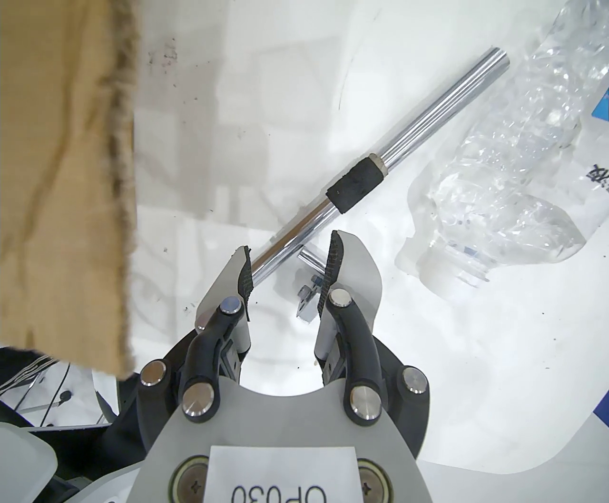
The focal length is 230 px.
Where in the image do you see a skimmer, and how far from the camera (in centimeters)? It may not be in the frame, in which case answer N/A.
N/A
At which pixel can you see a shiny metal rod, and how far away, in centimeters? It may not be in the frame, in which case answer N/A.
[383, 155], 14 cm
